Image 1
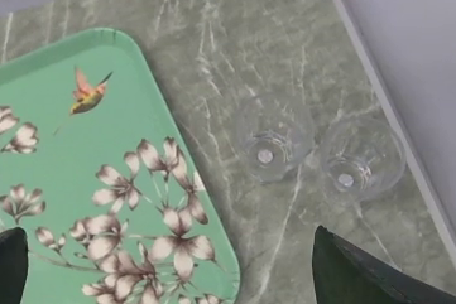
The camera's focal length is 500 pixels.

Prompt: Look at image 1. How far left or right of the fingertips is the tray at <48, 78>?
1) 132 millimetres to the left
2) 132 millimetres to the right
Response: 1) 132 millimetres to the left

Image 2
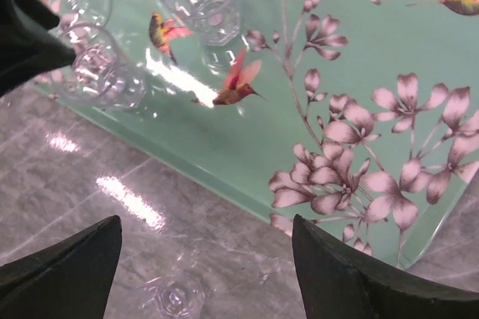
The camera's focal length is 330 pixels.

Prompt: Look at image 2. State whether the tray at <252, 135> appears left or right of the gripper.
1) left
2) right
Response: 2) right

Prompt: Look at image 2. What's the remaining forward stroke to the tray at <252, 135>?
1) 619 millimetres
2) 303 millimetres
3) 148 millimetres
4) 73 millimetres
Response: 3) 148 millimetres

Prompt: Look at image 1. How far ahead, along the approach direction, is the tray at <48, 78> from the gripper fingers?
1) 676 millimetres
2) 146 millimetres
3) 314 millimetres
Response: 3) 314 millimetres

